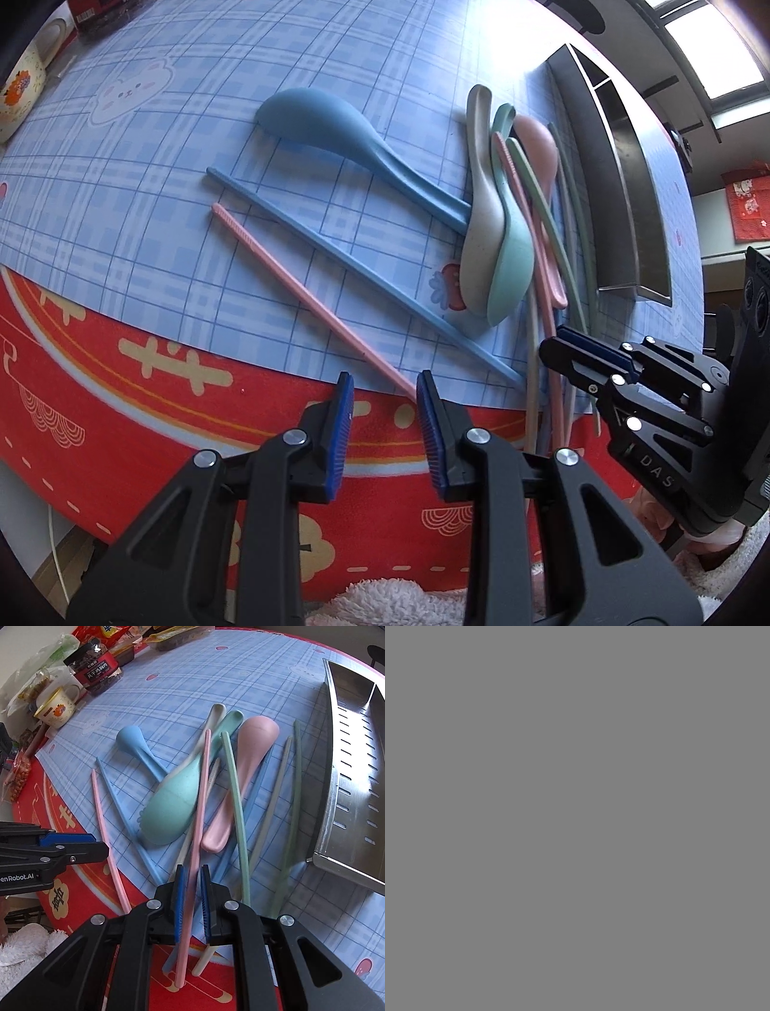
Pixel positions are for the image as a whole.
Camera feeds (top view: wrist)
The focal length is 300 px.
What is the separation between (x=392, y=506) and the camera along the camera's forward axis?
131 millimetres

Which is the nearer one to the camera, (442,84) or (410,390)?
(410,390)

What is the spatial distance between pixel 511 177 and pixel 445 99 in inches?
2.73

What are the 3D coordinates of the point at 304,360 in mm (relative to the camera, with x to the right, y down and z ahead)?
(-35, 22, 124)

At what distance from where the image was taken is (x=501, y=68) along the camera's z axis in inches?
6.93

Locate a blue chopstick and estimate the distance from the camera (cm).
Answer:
[337,250], 12.7 cm

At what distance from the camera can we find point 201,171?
11.1 cm

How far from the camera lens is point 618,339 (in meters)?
0.195

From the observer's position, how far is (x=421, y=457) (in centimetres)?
13.7

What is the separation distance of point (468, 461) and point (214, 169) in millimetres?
152

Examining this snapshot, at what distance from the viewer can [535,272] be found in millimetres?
151

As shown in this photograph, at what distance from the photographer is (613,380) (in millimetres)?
106

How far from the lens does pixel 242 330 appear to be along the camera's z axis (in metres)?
0.116

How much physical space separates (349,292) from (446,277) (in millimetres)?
49

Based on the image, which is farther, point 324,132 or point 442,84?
point 442,84

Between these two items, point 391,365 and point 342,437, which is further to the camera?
point 391,365

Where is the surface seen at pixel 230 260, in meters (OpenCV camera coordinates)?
(-0.068, -0.021, 0.116)

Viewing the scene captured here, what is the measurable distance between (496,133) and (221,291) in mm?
172

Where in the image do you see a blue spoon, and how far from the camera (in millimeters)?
[328, 126], 120 millimeters
